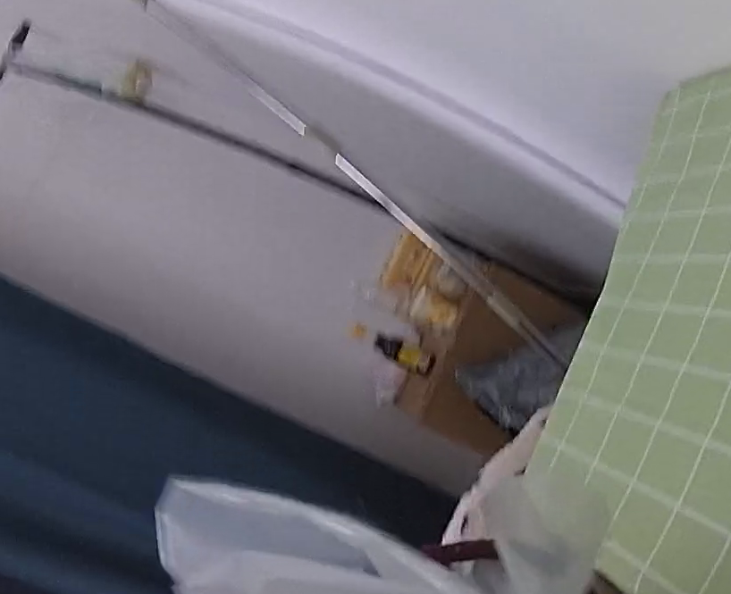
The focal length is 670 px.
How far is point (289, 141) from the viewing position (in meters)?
1.354

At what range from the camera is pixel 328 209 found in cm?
141.9

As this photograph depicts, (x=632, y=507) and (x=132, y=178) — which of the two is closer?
(x=632, y=507)

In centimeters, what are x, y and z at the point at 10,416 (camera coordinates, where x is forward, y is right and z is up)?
(117.1, -71.1, -19.2)

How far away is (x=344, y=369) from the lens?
4.945 feet

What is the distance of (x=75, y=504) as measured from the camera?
1.149 m

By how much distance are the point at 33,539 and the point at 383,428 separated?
0.834 meters

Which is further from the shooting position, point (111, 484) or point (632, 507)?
point (111, 484)

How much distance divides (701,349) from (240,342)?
3.902 ft

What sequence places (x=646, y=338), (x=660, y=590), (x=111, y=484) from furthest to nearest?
(x=111, y=484), (x=646, y=338), (x=660, y=590)

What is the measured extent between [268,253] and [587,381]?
3.334 ft

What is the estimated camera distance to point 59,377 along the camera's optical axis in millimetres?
1239

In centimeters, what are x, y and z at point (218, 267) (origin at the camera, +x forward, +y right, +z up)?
(142.2, -31.8, 7.2)

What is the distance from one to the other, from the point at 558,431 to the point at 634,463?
0.109 m

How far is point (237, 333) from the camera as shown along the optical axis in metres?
1.460

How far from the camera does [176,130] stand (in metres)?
1.344

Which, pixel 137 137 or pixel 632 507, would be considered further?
pixel 137 137

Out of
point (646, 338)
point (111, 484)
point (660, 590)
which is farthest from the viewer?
point (111, 484)

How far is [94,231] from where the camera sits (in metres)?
1.376

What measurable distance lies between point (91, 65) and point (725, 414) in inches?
53.50

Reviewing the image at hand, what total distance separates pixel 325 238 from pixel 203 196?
0.280 metres

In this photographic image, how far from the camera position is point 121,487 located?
3.922 ft

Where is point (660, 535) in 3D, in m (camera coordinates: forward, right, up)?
(0.346, 0.175, -0.137)
